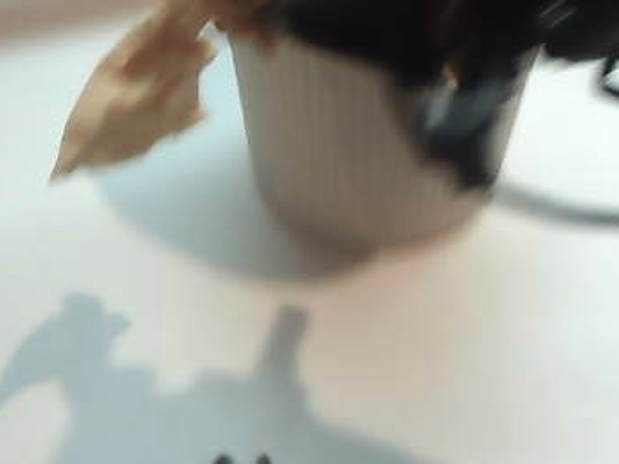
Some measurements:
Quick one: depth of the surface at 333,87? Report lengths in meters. The camera is 0.455 meters from the surface at 333,87.
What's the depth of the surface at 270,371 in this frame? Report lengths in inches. Around 20.3 inches.
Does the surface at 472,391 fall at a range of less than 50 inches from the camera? Yep.
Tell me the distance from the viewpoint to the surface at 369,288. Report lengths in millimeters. The camera is 554 millimeters from the surface at 369,288.
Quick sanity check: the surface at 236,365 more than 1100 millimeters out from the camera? Nope.
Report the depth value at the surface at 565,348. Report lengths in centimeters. About 52.2 centimeters from the camera.
